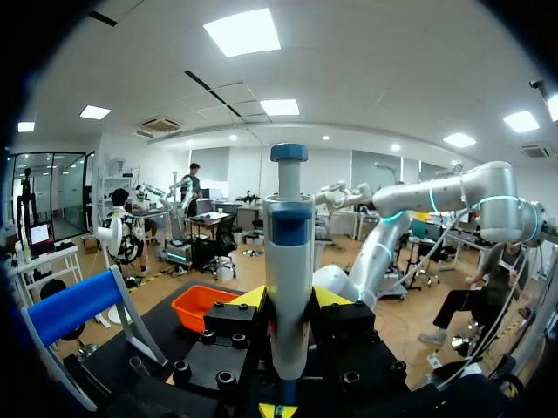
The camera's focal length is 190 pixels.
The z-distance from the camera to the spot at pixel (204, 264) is 2.49 m.
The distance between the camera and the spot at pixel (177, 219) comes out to 2.56 m.
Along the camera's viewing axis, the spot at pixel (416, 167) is 4.63 m out.
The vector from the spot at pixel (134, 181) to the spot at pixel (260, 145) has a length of 3.68 m.
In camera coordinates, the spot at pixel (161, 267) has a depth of 2.25 m.
